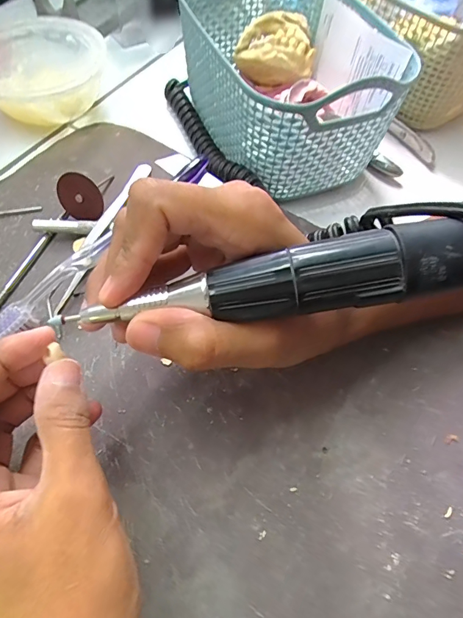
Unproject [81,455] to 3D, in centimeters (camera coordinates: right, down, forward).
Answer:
(-5.4, 5.3, 14.9)

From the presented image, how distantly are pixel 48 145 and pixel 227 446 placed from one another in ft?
0.86

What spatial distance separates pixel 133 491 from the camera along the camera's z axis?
0.20 m

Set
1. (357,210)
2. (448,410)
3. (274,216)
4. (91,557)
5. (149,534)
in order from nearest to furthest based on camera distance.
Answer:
(91,557), (274,216), (149,534), (448,410), (357,210)

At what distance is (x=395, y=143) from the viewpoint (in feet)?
1.18

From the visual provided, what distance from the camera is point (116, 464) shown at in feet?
0.67

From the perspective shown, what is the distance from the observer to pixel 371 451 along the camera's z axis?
0.720 ft

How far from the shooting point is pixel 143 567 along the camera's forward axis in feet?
0.60

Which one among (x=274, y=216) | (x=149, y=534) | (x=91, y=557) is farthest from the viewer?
(x=149, y=534)

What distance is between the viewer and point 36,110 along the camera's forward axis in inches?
12.34

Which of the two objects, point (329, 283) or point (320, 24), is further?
point (320, 24)

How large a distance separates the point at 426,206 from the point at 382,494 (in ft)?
0.45

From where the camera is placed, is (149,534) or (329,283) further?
(149,534)

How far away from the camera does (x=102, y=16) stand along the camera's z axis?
1.367ft

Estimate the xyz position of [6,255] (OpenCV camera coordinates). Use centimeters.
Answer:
(-14.4, -3.4, 26.5)

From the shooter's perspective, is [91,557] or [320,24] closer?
[91,557]

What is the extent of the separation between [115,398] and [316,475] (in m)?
0.11

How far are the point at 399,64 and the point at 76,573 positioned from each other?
321mm

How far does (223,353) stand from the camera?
6.13 inches

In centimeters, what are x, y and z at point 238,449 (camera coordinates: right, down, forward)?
(0.3, 7.3, 21.4)

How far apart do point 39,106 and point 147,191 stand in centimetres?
22.8

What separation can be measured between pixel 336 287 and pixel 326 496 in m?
0.11

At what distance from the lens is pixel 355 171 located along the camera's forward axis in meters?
0.31
